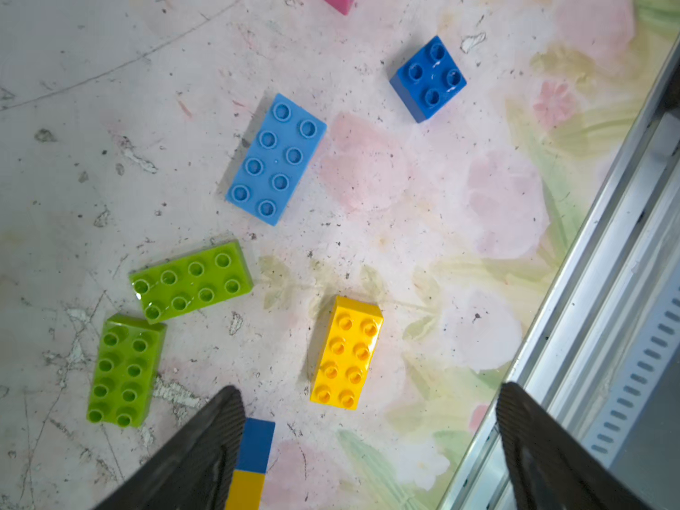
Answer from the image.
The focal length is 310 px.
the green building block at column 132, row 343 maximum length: 2.5 in
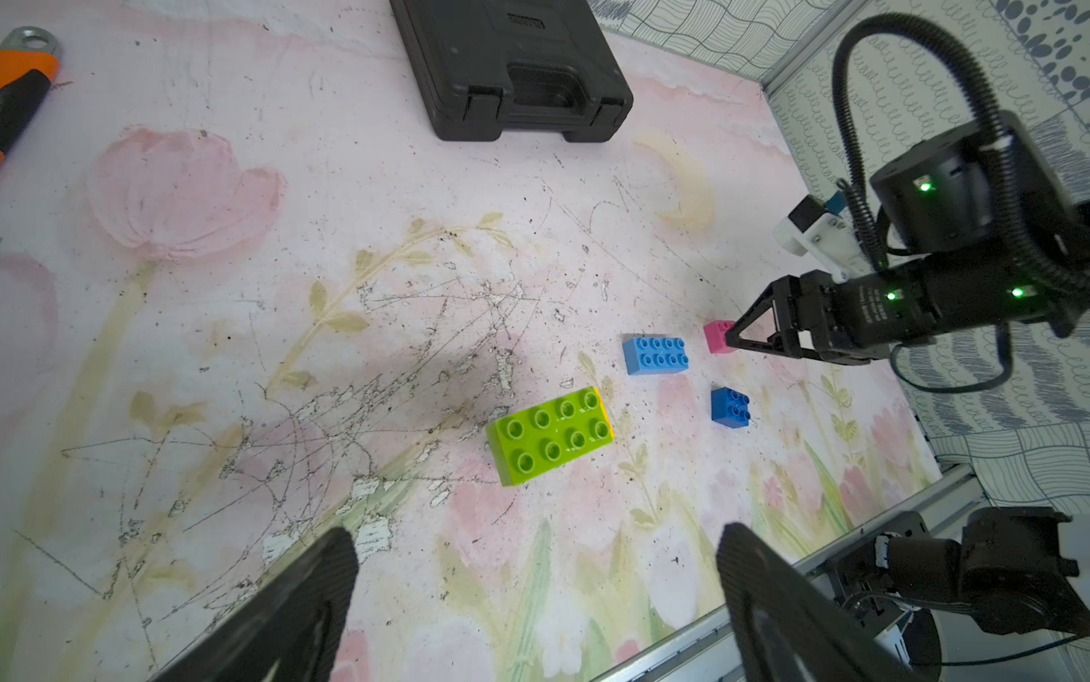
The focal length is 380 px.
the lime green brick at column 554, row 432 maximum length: 2.6 in
